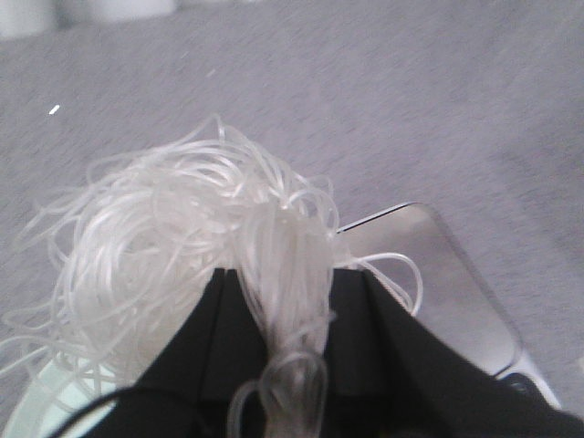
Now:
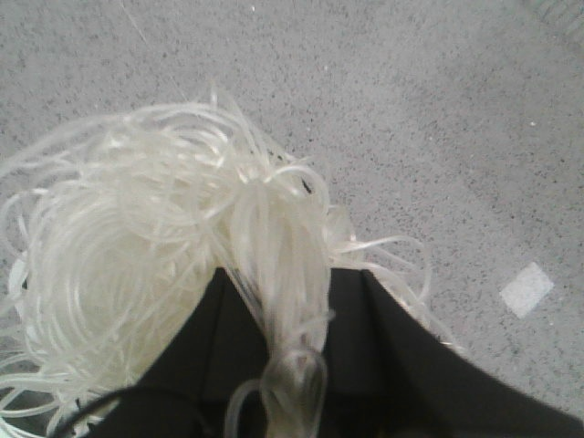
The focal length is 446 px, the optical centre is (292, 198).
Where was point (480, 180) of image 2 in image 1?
[563, 236]
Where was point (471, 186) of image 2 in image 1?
[555, 240]
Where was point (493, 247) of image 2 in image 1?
[571, 287]
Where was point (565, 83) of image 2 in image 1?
out of view
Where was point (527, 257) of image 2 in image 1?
out of view
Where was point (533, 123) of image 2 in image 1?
out of view
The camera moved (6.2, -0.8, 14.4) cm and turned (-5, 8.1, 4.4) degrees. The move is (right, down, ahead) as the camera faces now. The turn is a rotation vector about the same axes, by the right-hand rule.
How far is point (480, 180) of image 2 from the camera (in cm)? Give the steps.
Same point in image 1: (563, 236)
Lens distortion: small
Without the rotation = (563, 236) rotated by (5, -8.1, -4.4) degrees = (483, 179)
Disparity in x = 483 - 480 = 3 px, too small to triangulate
Estimated depth: about 32.8 cm
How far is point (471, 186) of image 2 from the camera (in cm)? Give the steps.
Same point in image 1: (555, 240)
Lens distortion: small
Without the rotation = (555, 240) rotated by (5, -8.1, -4.4) degrees = (476, 183)
Disparity in x = 476 - 471 = 5 px, too small to triangulate
Estimated depth: about 32.3 cm
